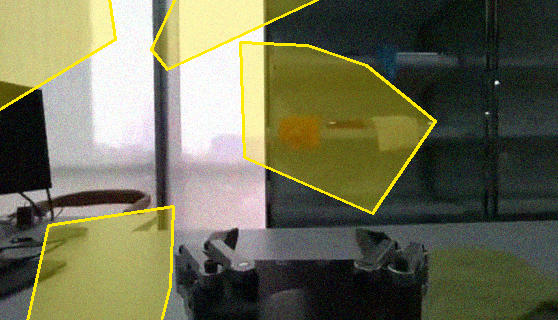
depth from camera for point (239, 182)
around 1.86 meters

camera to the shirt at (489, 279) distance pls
around 0.43 meters

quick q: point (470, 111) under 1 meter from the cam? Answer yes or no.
no

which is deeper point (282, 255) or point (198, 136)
point (198, 136)

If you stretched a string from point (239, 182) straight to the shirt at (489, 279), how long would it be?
around 1.54 meters

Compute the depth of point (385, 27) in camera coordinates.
around 1.68 meters

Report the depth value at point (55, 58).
around 1.84 meters

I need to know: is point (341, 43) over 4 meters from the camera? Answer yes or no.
no

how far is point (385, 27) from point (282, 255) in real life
around 1.62 meters

